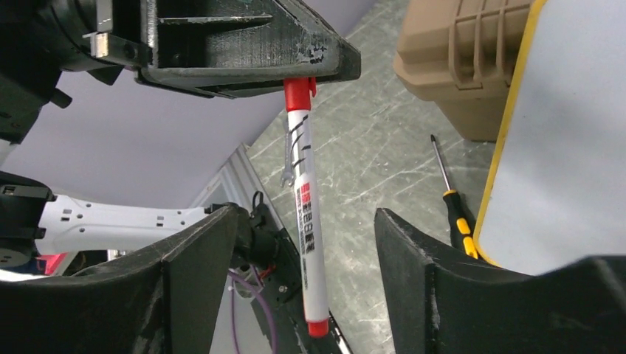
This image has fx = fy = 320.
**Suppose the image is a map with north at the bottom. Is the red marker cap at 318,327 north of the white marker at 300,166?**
Yes.

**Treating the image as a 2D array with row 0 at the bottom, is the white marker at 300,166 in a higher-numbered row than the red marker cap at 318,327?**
Yes.

